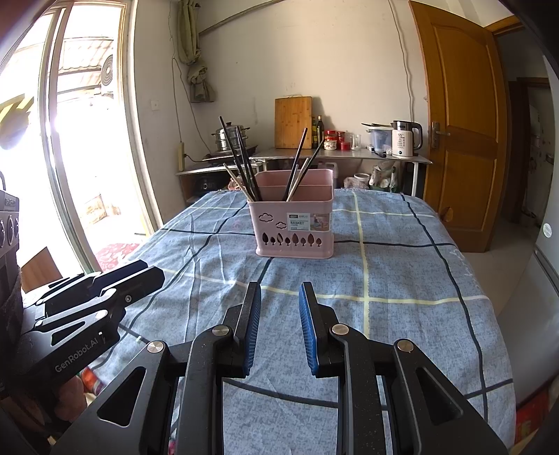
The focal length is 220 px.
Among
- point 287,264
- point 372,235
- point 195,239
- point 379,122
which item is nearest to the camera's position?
point 287,264

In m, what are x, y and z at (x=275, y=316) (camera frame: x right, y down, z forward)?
(-0.003, 0.110, 0.278)

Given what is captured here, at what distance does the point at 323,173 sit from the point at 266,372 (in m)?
0.349

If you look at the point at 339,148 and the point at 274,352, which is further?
the point at 339,148

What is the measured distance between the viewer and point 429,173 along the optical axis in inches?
45.55

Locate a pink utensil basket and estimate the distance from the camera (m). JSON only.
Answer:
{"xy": [293, 224], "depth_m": 0.366}

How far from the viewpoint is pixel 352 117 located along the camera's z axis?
1438mm

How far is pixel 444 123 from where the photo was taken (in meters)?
0.949

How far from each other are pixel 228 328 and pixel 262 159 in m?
1.393

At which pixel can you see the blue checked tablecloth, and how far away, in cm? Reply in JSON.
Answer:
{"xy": [402, 273], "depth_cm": 30.8}

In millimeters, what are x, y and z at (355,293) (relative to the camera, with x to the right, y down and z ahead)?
(113, 85, 294)

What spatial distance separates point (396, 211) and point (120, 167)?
6.262 ft

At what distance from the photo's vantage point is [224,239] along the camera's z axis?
18.45 inches

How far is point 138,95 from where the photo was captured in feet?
3.361

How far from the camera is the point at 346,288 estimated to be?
30.3 cm

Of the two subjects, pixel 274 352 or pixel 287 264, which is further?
pixel 287 264

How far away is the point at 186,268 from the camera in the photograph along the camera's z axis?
0.391 meters

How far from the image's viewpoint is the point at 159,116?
49.20 inches

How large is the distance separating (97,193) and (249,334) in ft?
14.718
